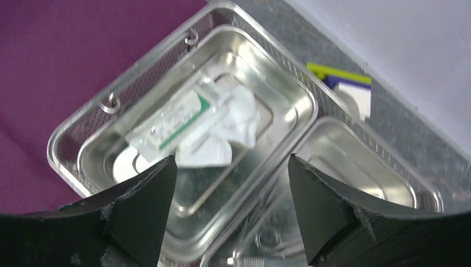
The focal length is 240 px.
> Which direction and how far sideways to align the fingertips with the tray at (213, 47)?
left 25 millimeters
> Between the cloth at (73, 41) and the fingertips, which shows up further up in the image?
the cloth at (73, 41)
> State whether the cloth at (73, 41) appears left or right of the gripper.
left
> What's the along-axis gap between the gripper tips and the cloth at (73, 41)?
203 millimeters
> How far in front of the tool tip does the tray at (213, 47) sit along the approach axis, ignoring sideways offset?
200 millimeters
